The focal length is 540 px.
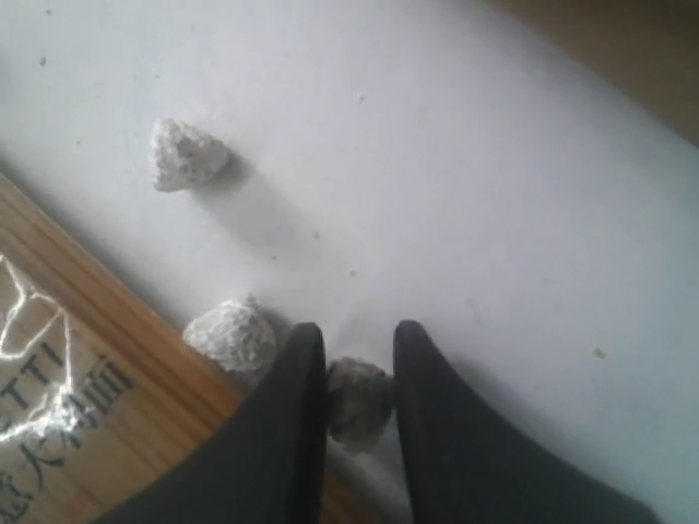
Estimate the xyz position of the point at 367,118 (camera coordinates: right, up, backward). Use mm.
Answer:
(5, 29, -132)

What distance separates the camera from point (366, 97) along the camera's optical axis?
0.432 ft

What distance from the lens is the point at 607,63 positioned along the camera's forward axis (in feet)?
0.40

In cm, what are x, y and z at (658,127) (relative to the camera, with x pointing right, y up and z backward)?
(6.8, 2.5, -11.9)

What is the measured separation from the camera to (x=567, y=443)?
12.2 centimetres

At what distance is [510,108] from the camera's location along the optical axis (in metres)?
0.12

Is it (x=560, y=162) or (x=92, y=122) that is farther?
(x=92, y=122)

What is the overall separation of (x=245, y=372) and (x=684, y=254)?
103mm

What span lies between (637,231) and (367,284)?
6.1 centimetres

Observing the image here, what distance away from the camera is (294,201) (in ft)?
0.45

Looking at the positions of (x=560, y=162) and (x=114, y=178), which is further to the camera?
(x=114, y=178)

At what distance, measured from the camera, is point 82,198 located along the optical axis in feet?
0.48

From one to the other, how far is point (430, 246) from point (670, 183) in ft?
0.17

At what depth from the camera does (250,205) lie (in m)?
0.14

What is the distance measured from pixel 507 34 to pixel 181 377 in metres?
0.11

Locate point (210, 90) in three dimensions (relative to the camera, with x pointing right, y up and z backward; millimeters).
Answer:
(-36, 39, -141)

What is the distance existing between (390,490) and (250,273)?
2.46 inches

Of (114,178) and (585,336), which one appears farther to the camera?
(114,178)

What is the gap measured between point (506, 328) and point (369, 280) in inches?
1.33

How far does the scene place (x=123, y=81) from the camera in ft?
0.48

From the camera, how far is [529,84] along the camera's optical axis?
0.404 feet
